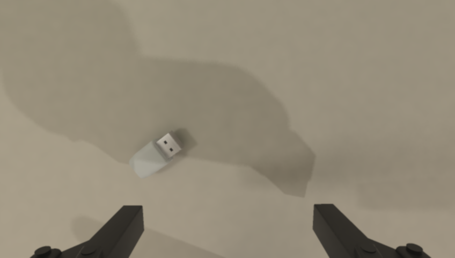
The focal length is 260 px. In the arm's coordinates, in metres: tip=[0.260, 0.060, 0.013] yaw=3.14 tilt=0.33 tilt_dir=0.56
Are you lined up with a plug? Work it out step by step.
Plug: pixel (155, 155)
Where the gripper would land: (243, 183)
Gap right in the picture ≈ -0.049 m
Gap up in the picture ≈ 0.017 m
Picture right, in the arm's axes = (cos(yaw), sin(yaw)) = (cos(3.14), sin(3.14)) = (-1.000, 0.002)
Picture up, in the arm's axes = (-sin(yaw), cos(yaw)) = (-0.002, -1.000)
Move = gap right × picture right + gap up × picture up = -0.049 × (-1.000, 0.002) + 0.017 × (-0.002, -1.000) = (0.049, -0.017) m
Target = tip + move = (0.260, 0.060) + (0.049, -0.017) = (0.309, 0.043) m
Length of the move = √(0.049² + (-0.017)²) = 0.052 m
Lined up (within 0.02 m)? 0.052 ≥ 0.02, so no
